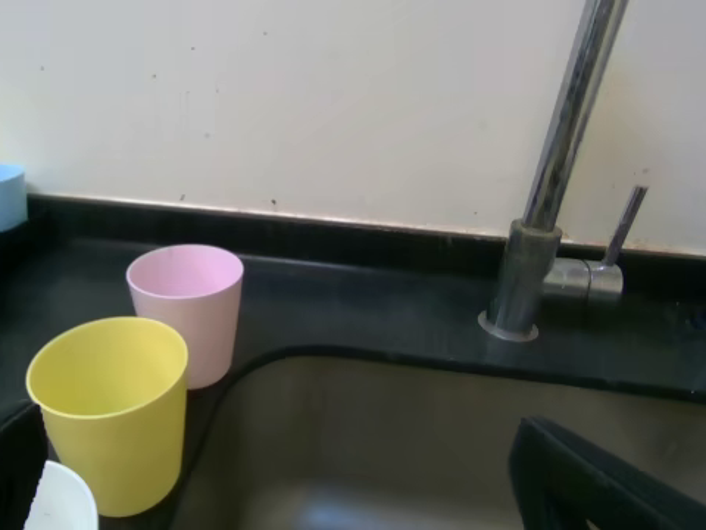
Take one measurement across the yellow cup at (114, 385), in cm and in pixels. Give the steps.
True span ≈ 10.0 cm
Edges: (86, 324), (164, 495)
Span in the image = √((164 - 86)² + (495 - 324)²) = 188 px
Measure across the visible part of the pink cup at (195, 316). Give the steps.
True span ≈ 6.6 cm
Edges: (136, 309), (235, 321)
Span in the image = √((235 - 136)² + (321 - 309)²) = 100 px
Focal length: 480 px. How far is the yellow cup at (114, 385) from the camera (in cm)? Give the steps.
Depth = focal length × true span / span in the image = 480 × 10.0 / 188 = 25.5 cm
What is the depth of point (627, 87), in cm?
41.0
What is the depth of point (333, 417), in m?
0.340
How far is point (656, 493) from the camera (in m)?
0.063
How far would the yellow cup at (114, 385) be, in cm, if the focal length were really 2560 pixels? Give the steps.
Depth = focal length × true span / span in the image = 2560 × 10.0 / 188 = 136.2 cm
